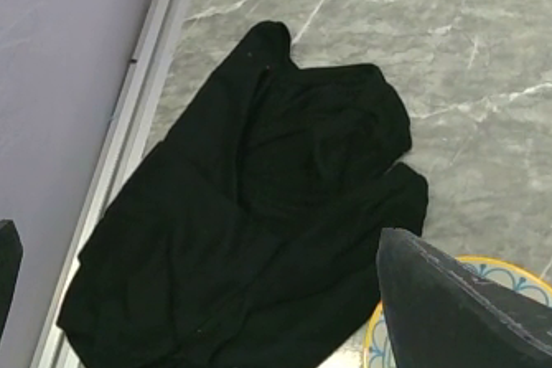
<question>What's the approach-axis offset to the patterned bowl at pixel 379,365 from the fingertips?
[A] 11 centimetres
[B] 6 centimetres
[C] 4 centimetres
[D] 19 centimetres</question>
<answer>[B]</answer>
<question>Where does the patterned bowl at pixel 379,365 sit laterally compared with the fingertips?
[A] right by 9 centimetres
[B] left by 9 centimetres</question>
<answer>[A]</answer>
